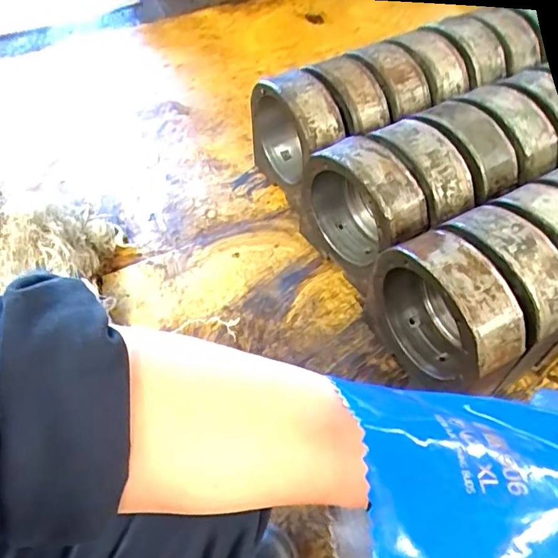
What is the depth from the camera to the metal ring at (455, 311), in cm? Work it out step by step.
Opposite edges: (446, 231), (446, 391)
Physical size parallel to the image plane ≈ 22.6 cm
Size in pixels = 391 − 231 = 160 px
Focal length ≈ 500 px
Depth = focal length × physical size / size in pixels = 500 × 22.6 / 160 = 70.6 cm
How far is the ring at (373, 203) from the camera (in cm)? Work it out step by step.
Opposite edges: (326, 147), (391, 245)
Physical size parallel to the image plane ≈ 19.9 cm
Size in pixels = √((391 − 326)² + (245 − 147)²) = 118 px
Depth = focal length × physical size / size in pixels = 500 × 19.9 / 118 = 84.3 cm
